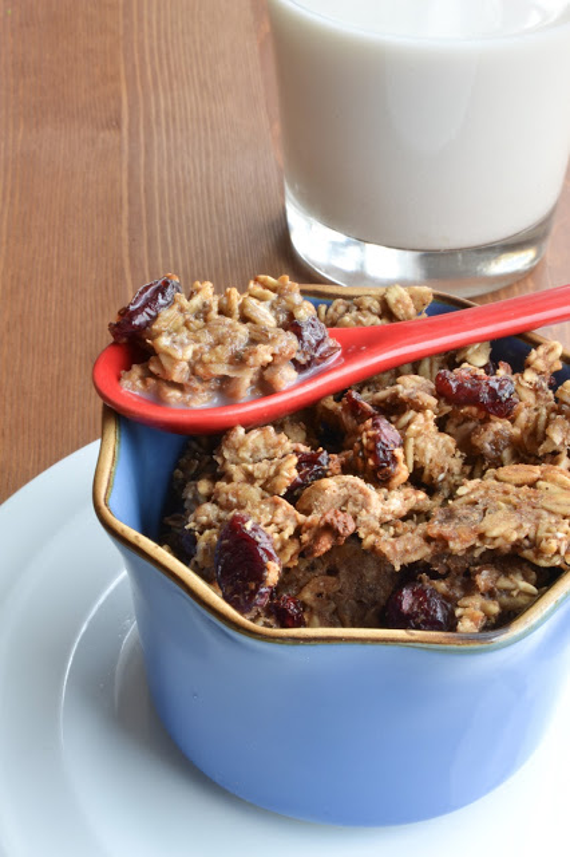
From the camera, how far is the dried cranberry at x=245, y=563?
=> approximately 27.7 centimeters
Calculate the distance from the dried cranberry at x=245, y=563 to the point at x=142, y=319.
=> approximately 5.7 centimeters
Can you tell how far the point at x=483, y=332 is from the camera?
=> approximately 32.0 centimeters
Of the two, the point at x=142, y=319 and the point at x=501, y=2, which is closest to the camera?
=> the point at x=142, y=319
If I'm looking through this camera, how far away is the point at x=444, y=568?
=> approximately 29.2 centimeters
